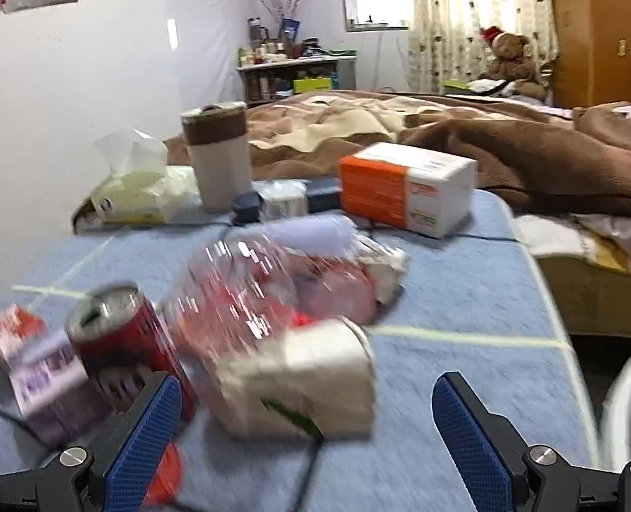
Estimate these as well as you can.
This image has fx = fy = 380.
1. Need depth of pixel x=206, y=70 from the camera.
207.8 cm
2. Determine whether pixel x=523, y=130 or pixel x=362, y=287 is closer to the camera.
Pixel x=362, y=287
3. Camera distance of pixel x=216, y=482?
17.0 cm
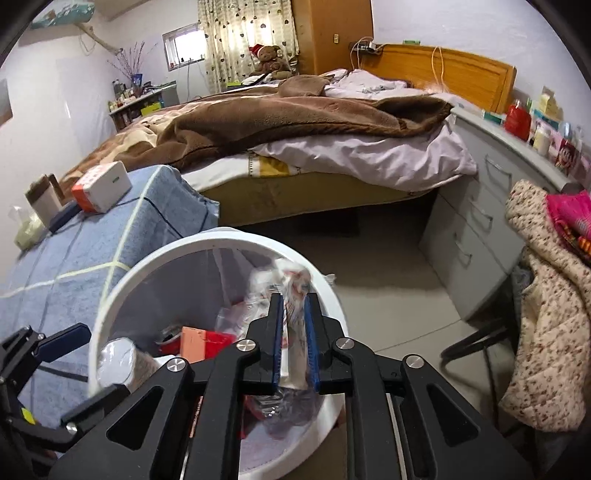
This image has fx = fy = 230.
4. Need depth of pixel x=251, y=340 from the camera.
7.9 cm
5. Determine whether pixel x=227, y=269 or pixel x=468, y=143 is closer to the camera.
Pixel x=227, y=269
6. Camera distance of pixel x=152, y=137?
71.8 cm
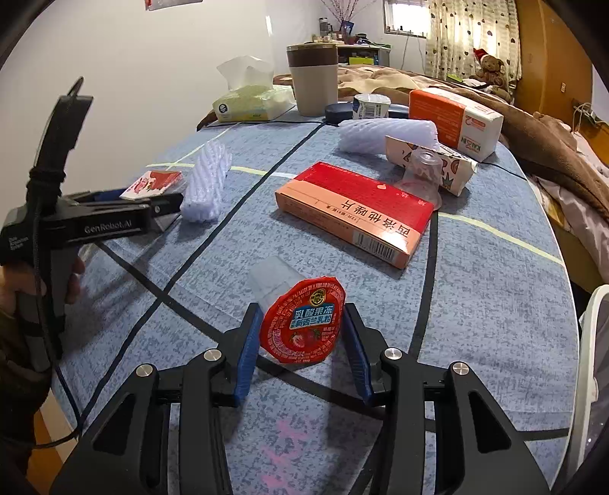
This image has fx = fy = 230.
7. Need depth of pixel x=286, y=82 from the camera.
66.4 cm
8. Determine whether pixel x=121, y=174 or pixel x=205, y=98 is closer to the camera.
Pixel x=121, y=174
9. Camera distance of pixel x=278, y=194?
17.9 cm
